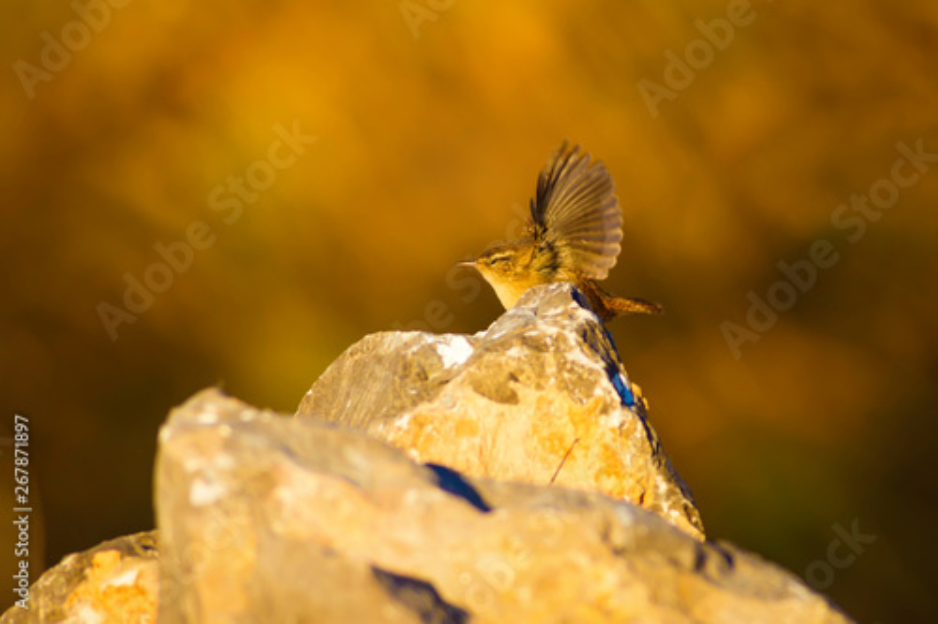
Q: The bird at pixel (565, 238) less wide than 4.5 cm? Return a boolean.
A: False
